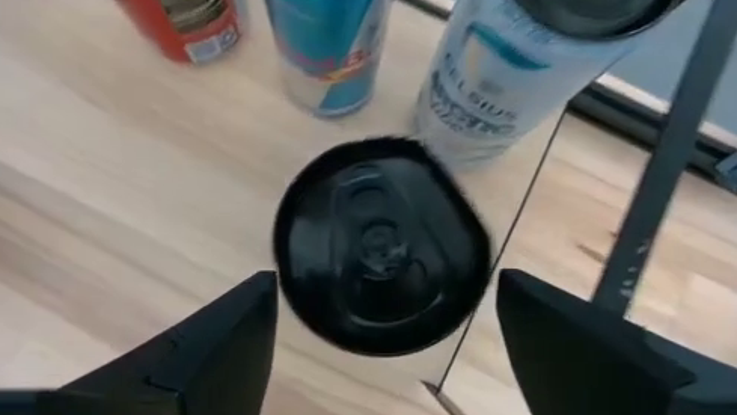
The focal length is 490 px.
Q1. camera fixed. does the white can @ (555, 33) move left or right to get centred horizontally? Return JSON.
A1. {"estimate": "left"}

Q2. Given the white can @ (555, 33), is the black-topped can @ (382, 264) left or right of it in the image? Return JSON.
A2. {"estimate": "left"}

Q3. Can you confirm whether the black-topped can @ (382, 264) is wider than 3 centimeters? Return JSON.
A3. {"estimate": true}

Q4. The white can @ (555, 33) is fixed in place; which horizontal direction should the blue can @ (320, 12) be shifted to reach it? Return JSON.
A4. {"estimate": "right"}

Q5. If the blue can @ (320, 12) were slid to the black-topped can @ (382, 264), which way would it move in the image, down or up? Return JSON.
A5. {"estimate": "down"}

